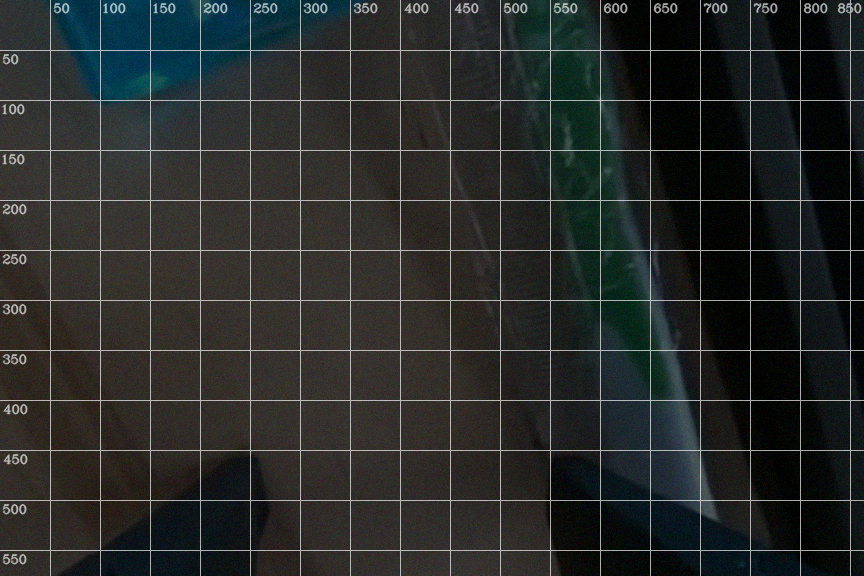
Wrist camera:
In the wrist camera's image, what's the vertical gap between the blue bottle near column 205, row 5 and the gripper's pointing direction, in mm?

63 mm up

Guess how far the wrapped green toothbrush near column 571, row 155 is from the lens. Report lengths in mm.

86 mm

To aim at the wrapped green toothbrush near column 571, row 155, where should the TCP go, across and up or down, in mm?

16 mm to the right, then 48 mm up

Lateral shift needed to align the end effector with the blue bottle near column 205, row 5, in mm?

25 mm to the left

